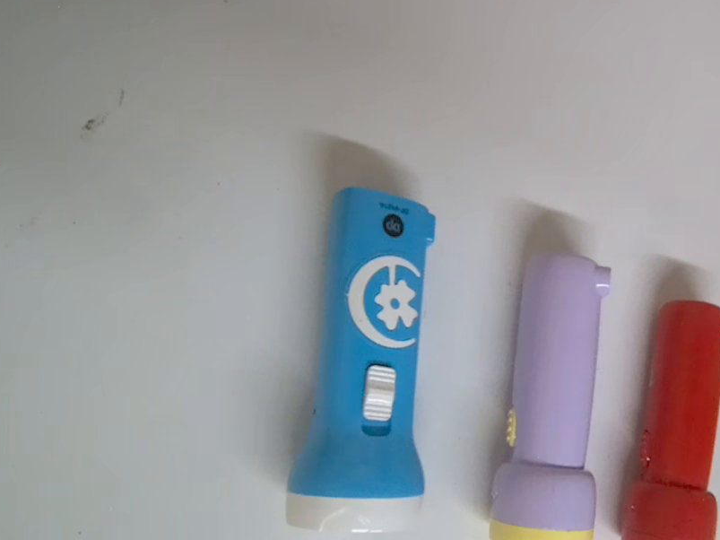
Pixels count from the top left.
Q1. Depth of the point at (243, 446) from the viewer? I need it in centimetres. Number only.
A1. 24.4

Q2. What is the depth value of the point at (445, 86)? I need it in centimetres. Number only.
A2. 27.7

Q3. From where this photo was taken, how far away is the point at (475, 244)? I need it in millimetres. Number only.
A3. 272

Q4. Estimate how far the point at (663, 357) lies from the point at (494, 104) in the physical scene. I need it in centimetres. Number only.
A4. 13.9

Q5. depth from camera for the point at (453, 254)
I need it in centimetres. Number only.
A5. 26.9

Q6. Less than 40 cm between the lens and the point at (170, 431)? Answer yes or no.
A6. Yes.

